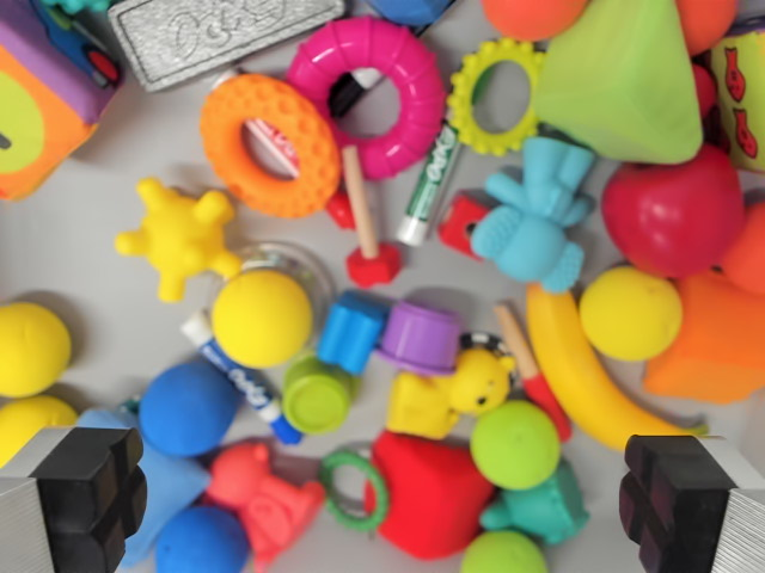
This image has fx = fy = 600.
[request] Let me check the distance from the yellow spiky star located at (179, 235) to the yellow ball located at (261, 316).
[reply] 2.6 inches
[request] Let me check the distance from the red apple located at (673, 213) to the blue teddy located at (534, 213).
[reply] 3.0 inches
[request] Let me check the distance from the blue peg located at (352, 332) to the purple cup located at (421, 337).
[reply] 1.8 inches
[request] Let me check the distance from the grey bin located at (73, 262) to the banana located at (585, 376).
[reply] 13.8 inches
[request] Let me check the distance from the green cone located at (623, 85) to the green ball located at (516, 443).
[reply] 9.1 inches
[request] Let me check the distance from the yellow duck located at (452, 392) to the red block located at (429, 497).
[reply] 3.1 inches
